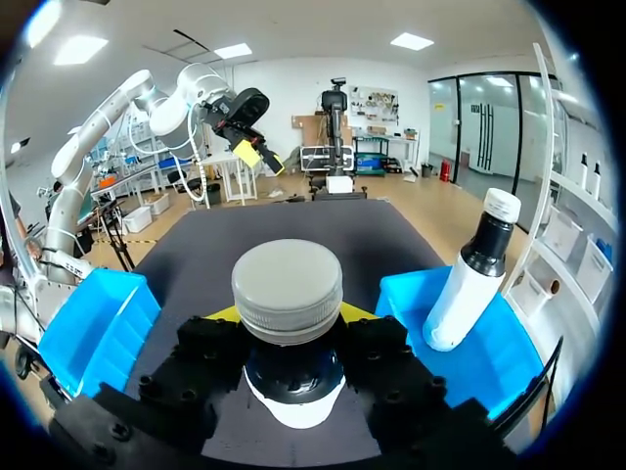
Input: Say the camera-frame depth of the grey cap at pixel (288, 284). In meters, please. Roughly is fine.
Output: About 0.07 m from the camera.
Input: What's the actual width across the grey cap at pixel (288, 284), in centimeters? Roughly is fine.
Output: That'd be about 4 cm.
